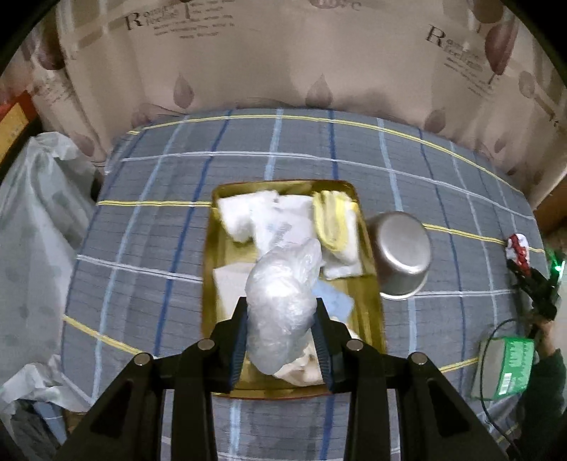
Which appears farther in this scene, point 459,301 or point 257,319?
point 459,301

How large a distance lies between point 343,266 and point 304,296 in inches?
5.48

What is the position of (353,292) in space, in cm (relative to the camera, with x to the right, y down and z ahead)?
(8.8, 5.7, 24.5)

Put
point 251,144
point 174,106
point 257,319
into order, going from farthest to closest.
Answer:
point 174,106 > point 251,144 > point 257,319

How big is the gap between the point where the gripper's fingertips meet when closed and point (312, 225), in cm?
10.6

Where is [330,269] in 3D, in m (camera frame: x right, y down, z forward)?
(0.059, 0.029, 0.246)

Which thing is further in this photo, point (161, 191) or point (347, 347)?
point (161, 191)

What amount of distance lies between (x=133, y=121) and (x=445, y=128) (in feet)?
2.499

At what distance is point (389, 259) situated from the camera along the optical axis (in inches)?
8.94

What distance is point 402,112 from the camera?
0.353 m

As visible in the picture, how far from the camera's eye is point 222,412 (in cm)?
18.4

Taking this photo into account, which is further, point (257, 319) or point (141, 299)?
point (141, 299)

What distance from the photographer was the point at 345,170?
0.329 m

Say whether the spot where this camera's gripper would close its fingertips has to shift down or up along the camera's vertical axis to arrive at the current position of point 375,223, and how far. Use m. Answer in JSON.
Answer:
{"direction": "up", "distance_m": 0.060}

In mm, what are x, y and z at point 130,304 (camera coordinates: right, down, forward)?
(-200, 80, 233)

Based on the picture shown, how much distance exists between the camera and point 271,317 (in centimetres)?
11.5

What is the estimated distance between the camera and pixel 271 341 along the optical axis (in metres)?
0.116

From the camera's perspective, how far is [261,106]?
1.271ft

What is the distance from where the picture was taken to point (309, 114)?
37.8cm

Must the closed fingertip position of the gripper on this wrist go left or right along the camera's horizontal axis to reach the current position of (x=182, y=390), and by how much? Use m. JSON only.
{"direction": "left", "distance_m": 0.031}

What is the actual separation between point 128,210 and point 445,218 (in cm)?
54.1

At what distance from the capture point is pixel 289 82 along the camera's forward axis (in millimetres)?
327

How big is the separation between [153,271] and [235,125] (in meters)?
0.304

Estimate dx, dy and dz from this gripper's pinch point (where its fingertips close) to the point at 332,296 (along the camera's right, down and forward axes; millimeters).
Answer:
(55, 20, 87)

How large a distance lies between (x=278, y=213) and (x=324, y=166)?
0.524ft

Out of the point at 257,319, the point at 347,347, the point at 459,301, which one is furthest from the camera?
the point at 459,301

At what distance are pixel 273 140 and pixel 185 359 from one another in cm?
36.4
